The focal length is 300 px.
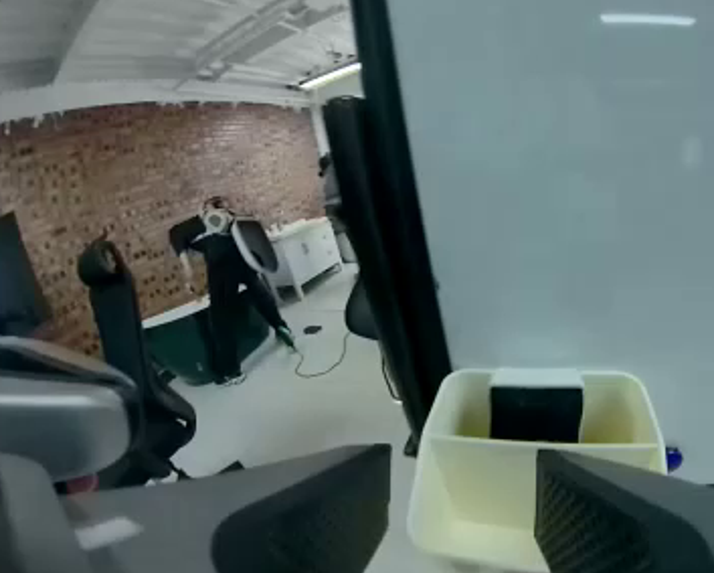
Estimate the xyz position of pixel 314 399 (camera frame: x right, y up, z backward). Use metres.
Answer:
(-0.304, -0.743, -2.022)

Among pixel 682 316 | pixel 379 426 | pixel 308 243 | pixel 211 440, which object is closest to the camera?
pixel 682 316

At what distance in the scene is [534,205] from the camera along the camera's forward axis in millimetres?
131

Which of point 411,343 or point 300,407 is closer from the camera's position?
point 411,343

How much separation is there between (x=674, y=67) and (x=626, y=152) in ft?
0.156

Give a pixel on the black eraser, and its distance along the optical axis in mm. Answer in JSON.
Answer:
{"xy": [537, 405], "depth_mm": 149}

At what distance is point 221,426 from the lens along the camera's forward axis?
6.769ft

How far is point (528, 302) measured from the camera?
15.2 cm

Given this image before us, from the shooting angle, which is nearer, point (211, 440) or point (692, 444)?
point (692, 444)

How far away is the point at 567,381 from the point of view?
0.471 ft

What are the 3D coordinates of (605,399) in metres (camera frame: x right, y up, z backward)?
(0.150, -0.072, -0.139)

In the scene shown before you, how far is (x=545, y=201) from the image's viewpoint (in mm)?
127

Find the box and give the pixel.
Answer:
(524, 488)

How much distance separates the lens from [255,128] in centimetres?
415.5

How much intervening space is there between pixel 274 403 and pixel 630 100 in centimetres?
232.9

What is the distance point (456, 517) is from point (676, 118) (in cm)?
25.5

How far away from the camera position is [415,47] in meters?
0.130

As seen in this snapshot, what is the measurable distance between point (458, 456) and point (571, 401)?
7.4cm

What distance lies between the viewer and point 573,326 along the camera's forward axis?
0.469ft
